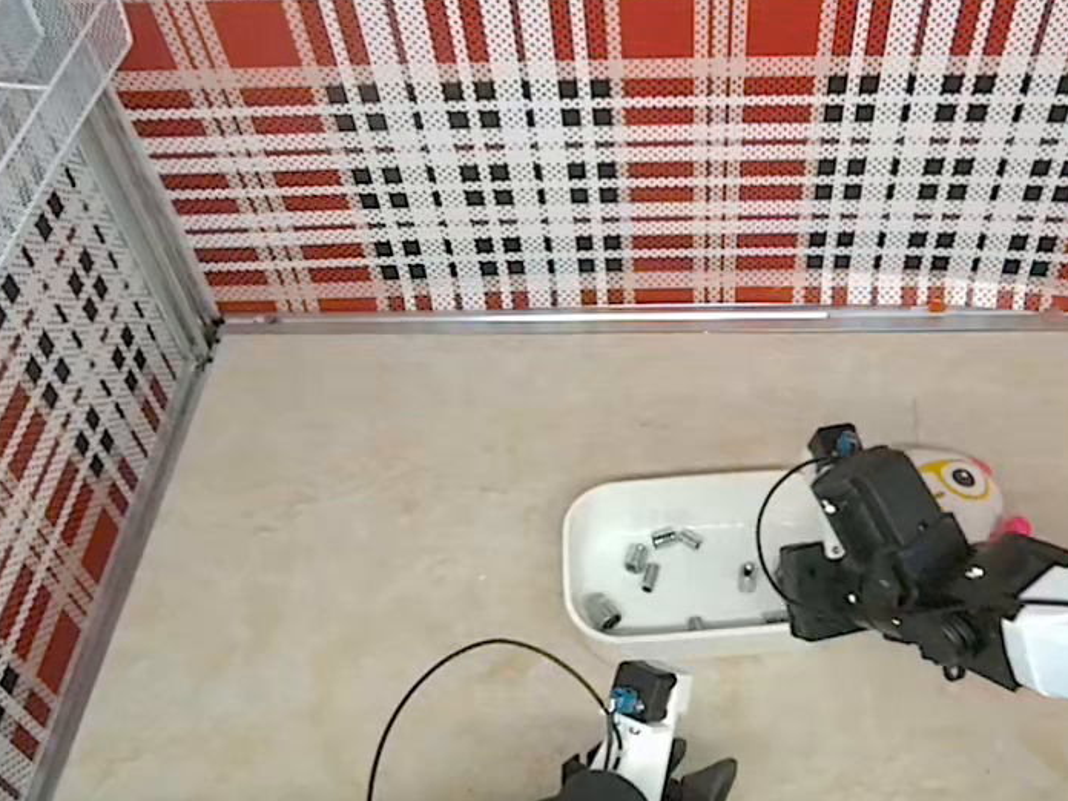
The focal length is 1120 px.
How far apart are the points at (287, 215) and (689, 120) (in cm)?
43.9
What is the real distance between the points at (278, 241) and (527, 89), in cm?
34.3
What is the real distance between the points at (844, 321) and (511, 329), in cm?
38.8
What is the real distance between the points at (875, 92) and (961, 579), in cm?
59.8
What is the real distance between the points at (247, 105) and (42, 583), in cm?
47.6
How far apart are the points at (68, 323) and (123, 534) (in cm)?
22.0
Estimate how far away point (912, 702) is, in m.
0.958
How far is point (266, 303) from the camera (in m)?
1.272
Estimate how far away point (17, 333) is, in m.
0.957
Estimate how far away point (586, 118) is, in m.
1.096
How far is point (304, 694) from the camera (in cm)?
96.8
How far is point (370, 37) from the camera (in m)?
1.016
